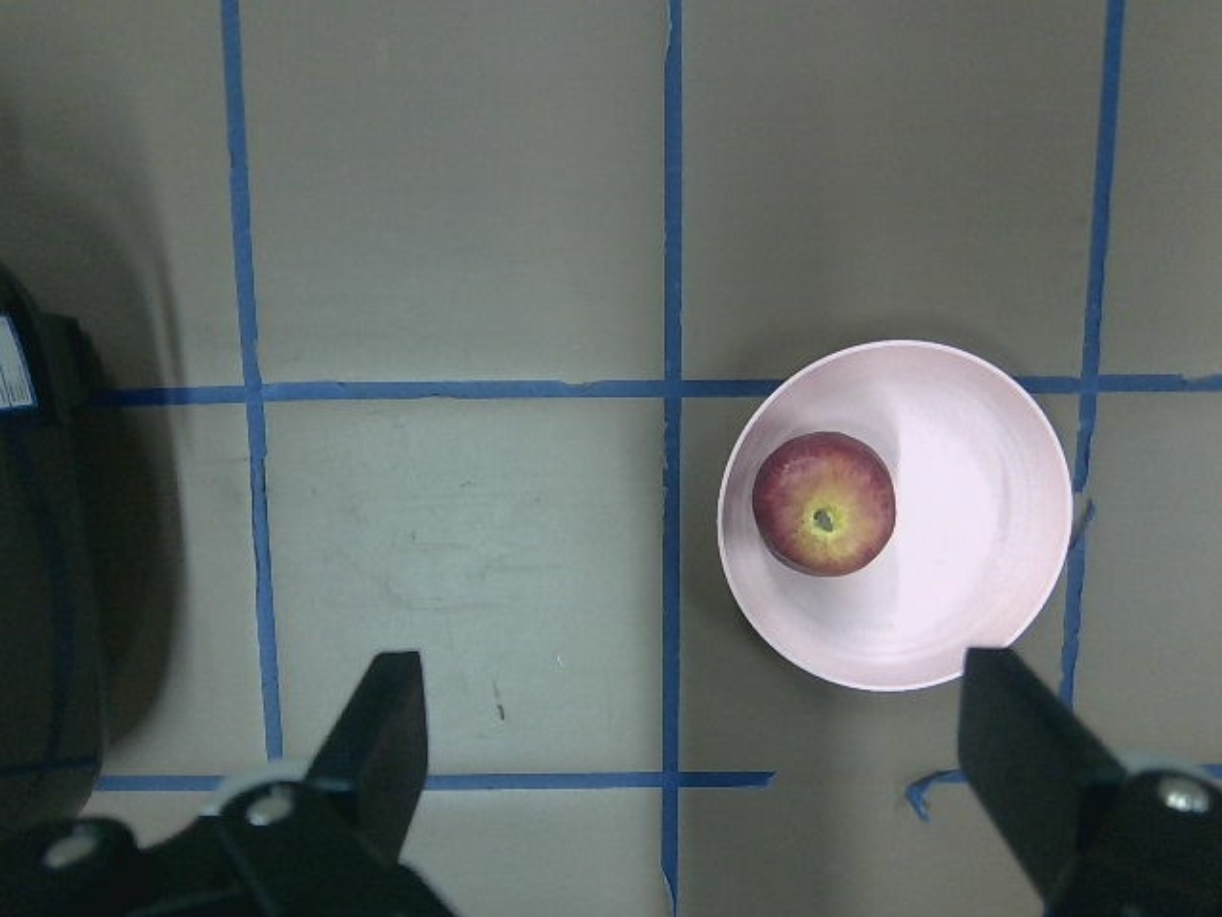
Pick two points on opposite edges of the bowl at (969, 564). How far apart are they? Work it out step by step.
Physical size ~ 19.6 cm
Edge pixels: (740, 608), (1048, 419)
Size in the image = sqrt((1048 - 740)**2 + (608 - 419)**2) = 361 px
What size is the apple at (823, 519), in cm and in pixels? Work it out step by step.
Physical size ~ 7.3 cm
Edge pixels: (823, 432), (823, 575)
Size in the image = 575 - 432 = 143 px
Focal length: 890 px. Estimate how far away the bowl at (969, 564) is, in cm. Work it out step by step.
Depth = focal length * physical size / size in the image = 890 * 19.6 / 361 = 48.3 cm
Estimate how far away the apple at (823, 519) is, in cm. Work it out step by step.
Depth = focal length * physical size / size in the image = 890 * 7.3 / 143 = 45.4 cm
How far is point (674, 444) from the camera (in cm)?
51.1
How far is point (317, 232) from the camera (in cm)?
49.1
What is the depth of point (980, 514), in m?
0.514
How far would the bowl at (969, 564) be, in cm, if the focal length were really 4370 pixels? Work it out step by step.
Depth = focal length * physical size / size in the image = 4370 * 19.6 / 361 = 237.3 cm
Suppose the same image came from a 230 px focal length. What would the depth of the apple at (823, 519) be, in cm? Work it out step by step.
Depth = focal length * physical size / size in the image = 230 * 7.3 / 143 = 11.7 cm
